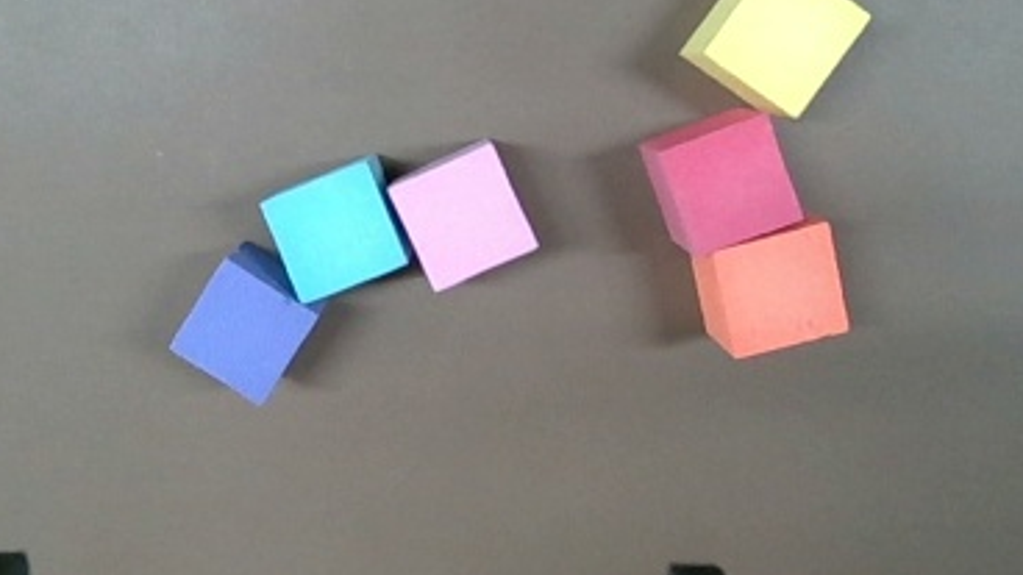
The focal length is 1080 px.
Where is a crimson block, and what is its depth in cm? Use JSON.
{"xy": [721, 181], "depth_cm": 55.5}
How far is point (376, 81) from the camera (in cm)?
61.2
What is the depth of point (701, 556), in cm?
64.1
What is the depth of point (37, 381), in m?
0.639
